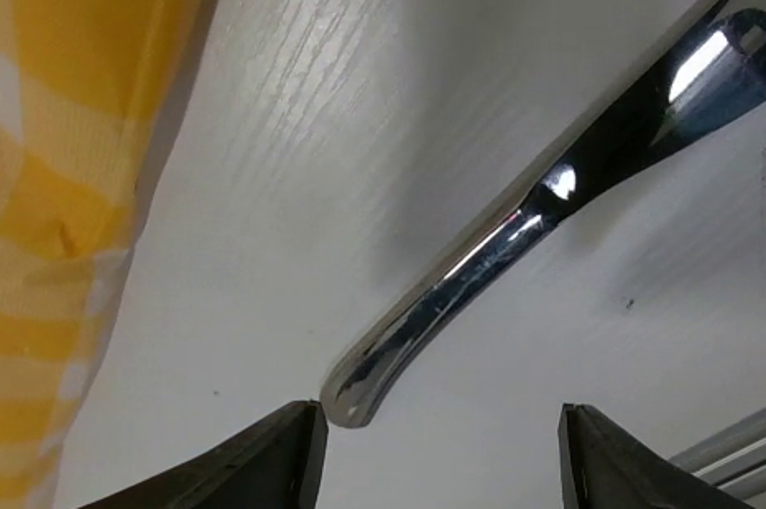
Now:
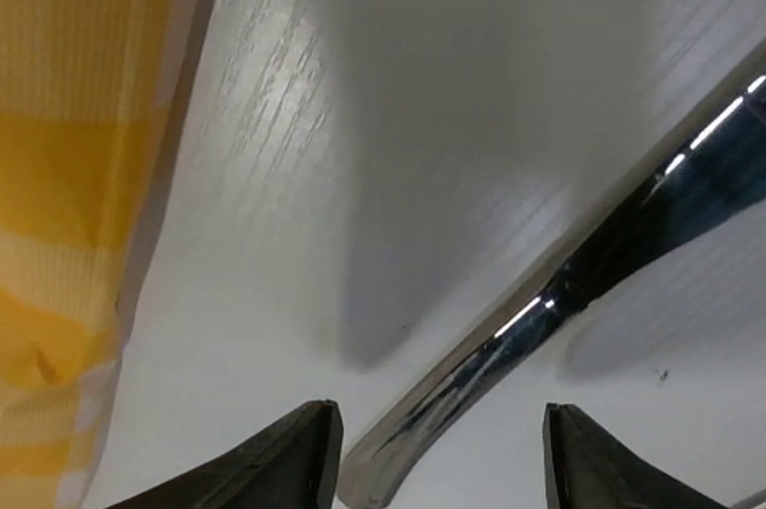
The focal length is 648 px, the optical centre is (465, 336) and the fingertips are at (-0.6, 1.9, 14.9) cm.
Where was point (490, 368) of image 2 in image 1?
[472, 280]
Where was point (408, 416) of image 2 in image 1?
[393, 326]
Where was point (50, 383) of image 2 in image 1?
[68, 256]
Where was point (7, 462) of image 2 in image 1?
[19, 336]
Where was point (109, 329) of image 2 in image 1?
[127, 207]
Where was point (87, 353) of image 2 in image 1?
[106, 227]
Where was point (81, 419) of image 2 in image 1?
[91, 303]
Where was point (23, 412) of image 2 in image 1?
[41, 284]
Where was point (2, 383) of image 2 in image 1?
[25, 252]
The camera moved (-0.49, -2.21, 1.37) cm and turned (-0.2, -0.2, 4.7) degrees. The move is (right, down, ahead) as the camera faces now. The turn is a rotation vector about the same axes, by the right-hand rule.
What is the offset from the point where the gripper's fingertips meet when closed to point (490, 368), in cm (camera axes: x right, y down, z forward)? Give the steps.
In image 1: (472, 280)
Lens distortion: small
Without the rotation = (472, 280) rotated by (0.2, 0.2, -4.7) degrees = (470, 277)
Shift in y = 277 − 368 = -91 px
Pixels from centre = 277 − 336 = -59 px
Depth = (focal length × move down − pixels from centre × move ahead) ÷ shift = (648 × (-2.21) − (-59) × 1.37) ÷ (-91) = (-1432.08 − (-80.83)) ÷ (-91) = -1351.25 ÷ (-91) = 14.8 cm
Right of the camera = (x − centre x) × depth ÷ focal length = (490 − 465) × 14.8 ÷ 648 = 0.6 cm
Down from the camera = (y − centre y) × depth ÷ focal length = (368 − 336) × 14.8 ÷ 648 = 0.7 cm
Offset = (right, down, depth) − fingertips = (0.6, 0.7, 14.8) − (-0.6, 1.9, 14.9) = (1.2, -1.2, -0.1) cm
Would the fingertips close on that exact spot? maybe
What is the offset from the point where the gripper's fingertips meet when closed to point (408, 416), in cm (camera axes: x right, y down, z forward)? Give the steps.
In image 1: (393, 326)
Lens distortion: small
Without the rotation = (393, 326) rotated by (0.2, 0.2, -4.7) degrees = (395, 330)
Shift in y = 330 − 416 = -86 px
Pixels from centre = 330 − 336 = -6 px
Depth = (focal length × move down − pixels from centre × move ahead) ÷ shift = (648 × (-2.21) − (-6) × 1.37) ÷ (-86) = (-1432.08 − (-8.22)) ÷ (-86) = -1423.86 ÷ (-86) = 16.6 cm
Right of the camera = (x − centre x) × depth ÷ focal length = (408 − 465) × 16.6 ÷ 648 = -1.5 cm
Down from the camera = (y − centre y) × depth ÷ focal length = (416 − 336) × 16.6 ÷ 648 = 2.0 cm
Offset = (right, down, depth) − fingertips = (-1.5, 2.0, 16.6) − (-0.6, 1.9, 14.9) = (-0.9, 0.1, 1.7) cm
Would the fingertips close on that exact spot? maybe
